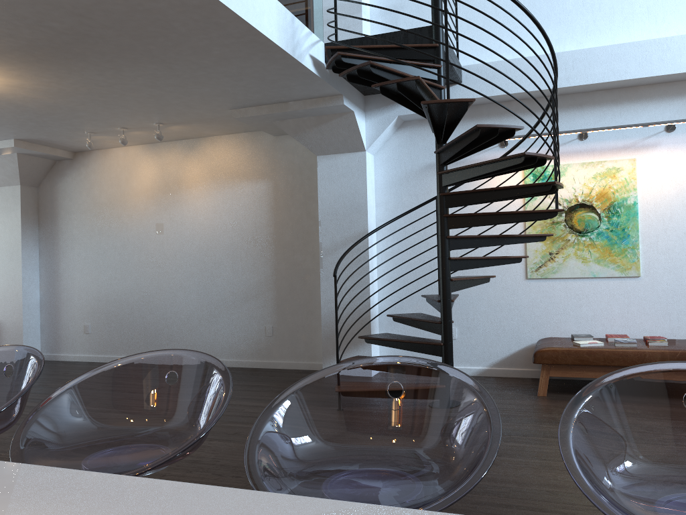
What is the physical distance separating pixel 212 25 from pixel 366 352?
12.6ft

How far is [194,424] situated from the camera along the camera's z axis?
158 cm

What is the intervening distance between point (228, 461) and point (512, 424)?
2.16m

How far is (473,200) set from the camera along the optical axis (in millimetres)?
5030

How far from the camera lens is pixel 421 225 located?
6.79 m

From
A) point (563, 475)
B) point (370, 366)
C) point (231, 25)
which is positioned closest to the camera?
point (370, 366)

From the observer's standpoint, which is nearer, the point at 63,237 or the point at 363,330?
the point at 363,330

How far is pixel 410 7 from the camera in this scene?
22.5ft

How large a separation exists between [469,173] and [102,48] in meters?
3.08

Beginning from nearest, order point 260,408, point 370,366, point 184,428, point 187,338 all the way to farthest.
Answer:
point 370,366, point 184,428, point 260,408, point 187,338

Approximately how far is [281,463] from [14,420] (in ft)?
2.91

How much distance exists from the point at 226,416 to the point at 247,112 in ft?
10.6

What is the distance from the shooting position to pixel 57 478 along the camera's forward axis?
1.10 metres

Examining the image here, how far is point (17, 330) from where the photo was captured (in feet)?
27.9

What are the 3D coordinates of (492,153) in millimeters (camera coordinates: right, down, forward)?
(1636, -1136, 6523)

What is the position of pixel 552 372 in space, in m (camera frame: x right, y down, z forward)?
(1.93, 1.06, 5.48)

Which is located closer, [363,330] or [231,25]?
[231,25]

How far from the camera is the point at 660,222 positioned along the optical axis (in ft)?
19.5

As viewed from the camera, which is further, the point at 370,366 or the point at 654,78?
the point at 654,78

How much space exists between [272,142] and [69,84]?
2.57 m

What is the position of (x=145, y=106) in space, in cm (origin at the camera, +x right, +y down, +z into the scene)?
(-210, -159, 629)

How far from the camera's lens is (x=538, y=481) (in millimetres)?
3347

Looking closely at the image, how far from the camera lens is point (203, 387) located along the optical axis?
160cm
